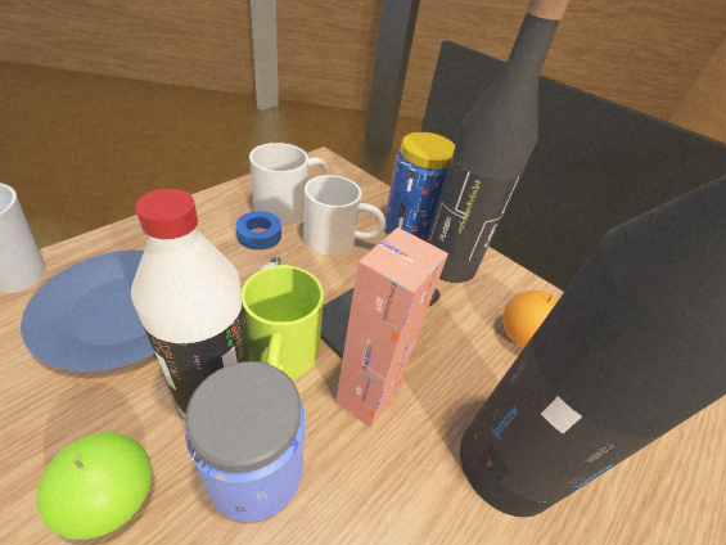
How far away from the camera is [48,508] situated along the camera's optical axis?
0.242 metres

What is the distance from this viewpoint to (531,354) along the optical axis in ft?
0.824

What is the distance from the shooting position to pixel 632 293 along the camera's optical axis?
6.97 inches

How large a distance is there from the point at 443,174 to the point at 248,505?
393mm

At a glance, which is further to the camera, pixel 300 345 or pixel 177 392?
pixel 300 345

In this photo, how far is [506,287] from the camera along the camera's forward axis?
0.519 metres

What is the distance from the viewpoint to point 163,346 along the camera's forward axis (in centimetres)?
26.0

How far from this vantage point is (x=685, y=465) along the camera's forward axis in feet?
1.220

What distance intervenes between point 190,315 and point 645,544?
1.291 feet

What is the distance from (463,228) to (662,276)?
28.8 centimetres

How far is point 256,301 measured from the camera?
383 millimetres

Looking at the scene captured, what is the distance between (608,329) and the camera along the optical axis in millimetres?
190

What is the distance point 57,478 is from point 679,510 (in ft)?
1.582

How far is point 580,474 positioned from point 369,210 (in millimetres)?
342

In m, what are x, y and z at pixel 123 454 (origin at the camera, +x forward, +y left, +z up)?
(0.267, 0.163, -0.124)

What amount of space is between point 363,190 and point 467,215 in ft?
0.777

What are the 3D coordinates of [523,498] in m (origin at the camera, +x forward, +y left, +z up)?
(0.295, -0.120, -0.169)

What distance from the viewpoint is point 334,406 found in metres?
0.370

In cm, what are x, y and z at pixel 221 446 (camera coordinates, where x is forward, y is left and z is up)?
(22.5, 8.1, -9.9)
